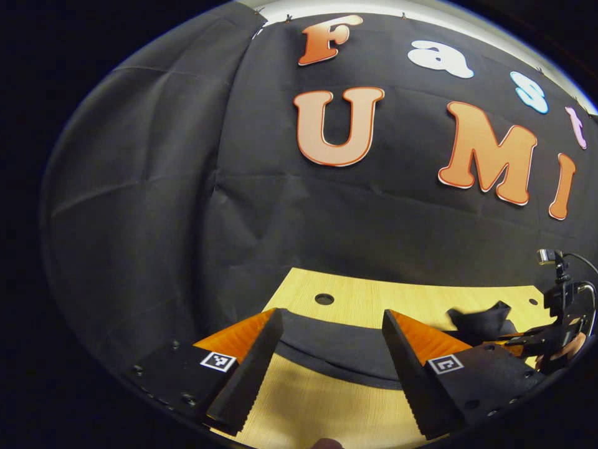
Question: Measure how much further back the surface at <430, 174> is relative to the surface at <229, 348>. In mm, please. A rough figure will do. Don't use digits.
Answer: three hundred ninety-eight millimetres

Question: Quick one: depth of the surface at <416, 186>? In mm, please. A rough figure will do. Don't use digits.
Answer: five hundred fifteen millimetres

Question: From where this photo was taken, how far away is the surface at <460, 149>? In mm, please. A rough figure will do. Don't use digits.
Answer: four hundred seventeen millimetres

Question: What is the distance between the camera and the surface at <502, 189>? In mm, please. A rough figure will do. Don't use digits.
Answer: three hundred seventy-three millimetres

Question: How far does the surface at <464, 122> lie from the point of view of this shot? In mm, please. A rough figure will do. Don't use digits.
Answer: three hundred seventy-seven millimetres

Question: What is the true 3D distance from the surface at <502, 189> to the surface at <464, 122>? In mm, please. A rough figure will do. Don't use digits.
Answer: two hundred seventy-nine millimetres

